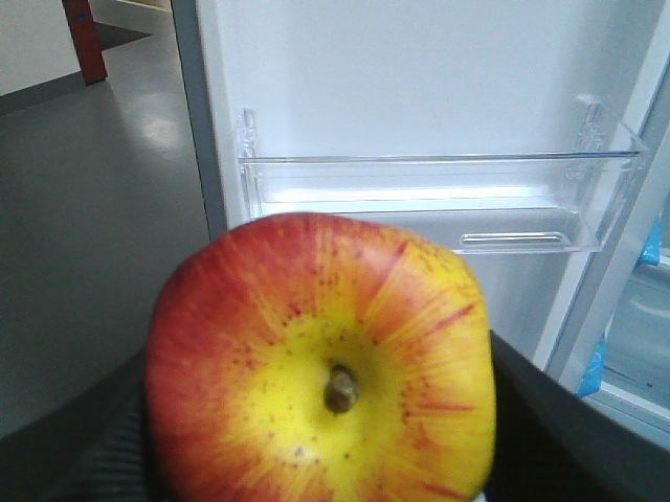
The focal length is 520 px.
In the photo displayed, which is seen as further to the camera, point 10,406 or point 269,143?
point 10,406

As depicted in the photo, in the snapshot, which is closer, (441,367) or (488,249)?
(441,367)

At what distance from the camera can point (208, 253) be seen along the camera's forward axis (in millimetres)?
94

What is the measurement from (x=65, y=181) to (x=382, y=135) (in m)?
2.525

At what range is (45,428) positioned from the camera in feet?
0.250

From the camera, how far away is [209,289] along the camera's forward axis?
9.0 cm

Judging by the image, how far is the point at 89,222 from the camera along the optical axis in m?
2.279

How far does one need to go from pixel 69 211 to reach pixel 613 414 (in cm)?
225.6

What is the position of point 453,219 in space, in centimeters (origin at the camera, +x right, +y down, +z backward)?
(9.6, -1.3, -41.7)

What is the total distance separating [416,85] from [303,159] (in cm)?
10.6

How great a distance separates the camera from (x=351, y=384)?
0.297ft

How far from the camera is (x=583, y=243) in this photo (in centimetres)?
39.7

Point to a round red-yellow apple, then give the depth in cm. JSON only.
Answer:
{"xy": [319, 366], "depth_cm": 9.1}

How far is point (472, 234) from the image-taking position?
0.402 meters

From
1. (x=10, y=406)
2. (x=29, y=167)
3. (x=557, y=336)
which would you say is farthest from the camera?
(x=29, y=167)

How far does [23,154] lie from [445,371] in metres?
3.185

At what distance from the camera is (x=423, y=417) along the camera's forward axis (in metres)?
0.086

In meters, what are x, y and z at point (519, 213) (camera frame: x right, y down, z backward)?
(0.152, -0.018, -0.425)
